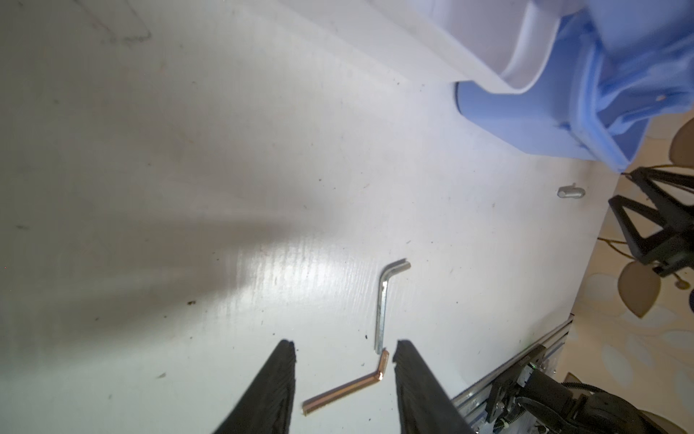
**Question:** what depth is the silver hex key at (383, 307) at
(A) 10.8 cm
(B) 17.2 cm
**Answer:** (B)

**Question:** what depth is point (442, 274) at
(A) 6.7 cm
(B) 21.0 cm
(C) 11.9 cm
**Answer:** (B)

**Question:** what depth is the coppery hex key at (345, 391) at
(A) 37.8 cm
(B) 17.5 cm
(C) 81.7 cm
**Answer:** (B)

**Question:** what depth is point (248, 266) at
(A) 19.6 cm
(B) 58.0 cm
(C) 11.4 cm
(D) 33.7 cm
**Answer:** (C)

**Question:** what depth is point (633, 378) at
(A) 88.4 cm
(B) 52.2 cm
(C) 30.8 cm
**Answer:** (B)

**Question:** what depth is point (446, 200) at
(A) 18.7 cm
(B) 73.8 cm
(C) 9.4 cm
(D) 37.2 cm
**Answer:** (A)

